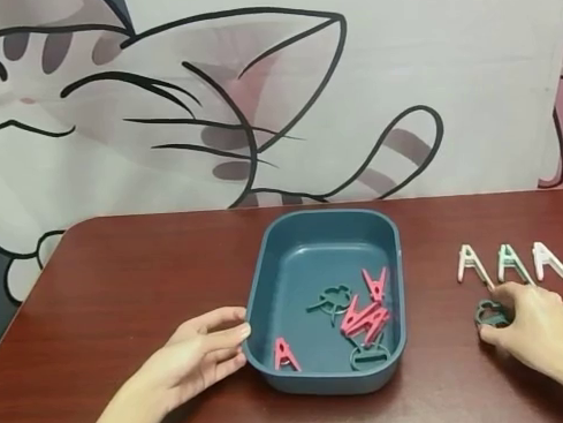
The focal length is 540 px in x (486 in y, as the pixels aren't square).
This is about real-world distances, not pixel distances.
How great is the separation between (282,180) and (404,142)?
0.186m

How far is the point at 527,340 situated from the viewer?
1.666 ft

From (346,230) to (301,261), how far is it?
0.072m

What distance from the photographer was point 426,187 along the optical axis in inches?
30.32

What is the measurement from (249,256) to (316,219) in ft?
0.407

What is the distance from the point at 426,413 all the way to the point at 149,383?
0.264 metres

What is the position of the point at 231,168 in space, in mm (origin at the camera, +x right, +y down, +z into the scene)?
(-70, -69, 762)

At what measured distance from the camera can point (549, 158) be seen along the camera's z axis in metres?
0.712

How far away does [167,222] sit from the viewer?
82.8 cm

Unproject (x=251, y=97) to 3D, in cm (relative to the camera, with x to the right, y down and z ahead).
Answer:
(-3.9, -16.2, 67.7)

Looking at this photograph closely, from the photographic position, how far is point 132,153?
0.752 meters

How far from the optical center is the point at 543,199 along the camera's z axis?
0.749 metres

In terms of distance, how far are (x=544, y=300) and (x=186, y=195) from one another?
1.653ft

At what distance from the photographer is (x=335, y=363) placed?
1.915 ft

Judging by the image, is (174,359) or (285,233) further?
(285,233)

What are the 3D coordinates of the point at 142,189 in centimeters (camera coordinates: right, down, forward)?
(-20.2, -3.8, 80.0)

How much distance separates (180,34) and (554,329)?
52.8 centimetres

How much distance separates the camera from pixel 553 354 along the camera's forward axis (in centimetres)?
48.3

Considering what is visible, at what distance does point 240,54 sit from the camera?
629 millimetres
